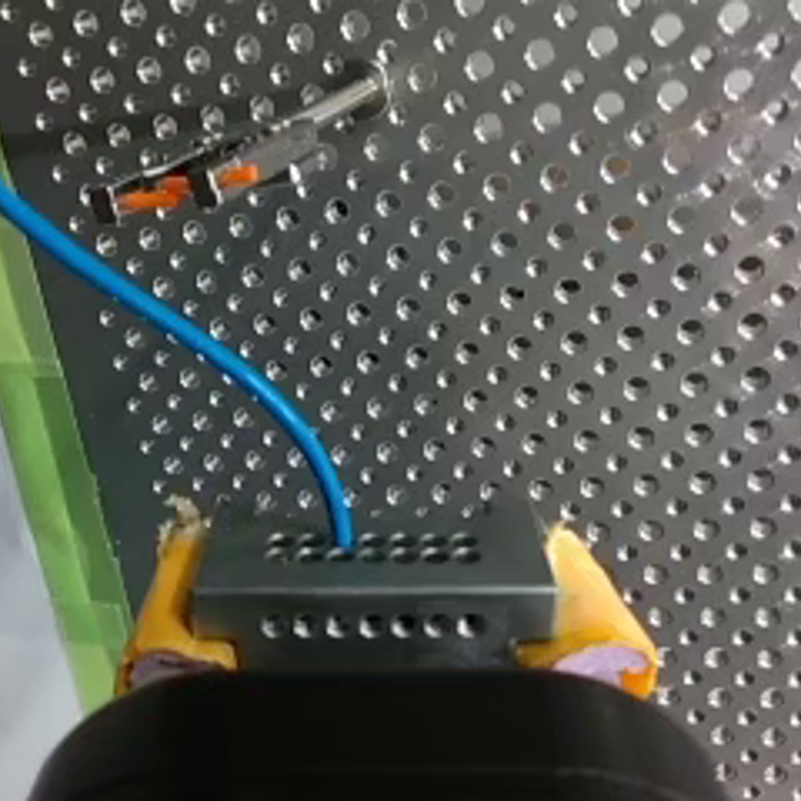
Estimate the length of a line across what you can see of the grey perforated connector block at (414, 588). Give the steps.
Physical size ~ 4.0 cm
Edges: (194, 606), (550, 577)
Apparent size = sqrt((550 - 194)**2 + (606 - 577)**2) = 357 px
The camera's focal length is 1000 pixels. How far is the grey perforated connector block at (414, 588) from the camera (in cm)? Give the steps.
Depth = focal length * physical size / apparent size = 1000 * 4.0 / 357 = 11.2 cm
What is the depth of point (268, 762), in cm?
7.7
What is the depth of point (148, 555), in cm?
47.2
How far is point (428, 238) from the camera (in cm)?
36.7
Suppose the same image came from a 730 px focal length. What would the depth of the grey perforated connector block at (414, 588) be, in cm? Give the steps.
Depth = focal length * physical size / apparent size = 730 * 4.0 / 357 = 8.2 cm
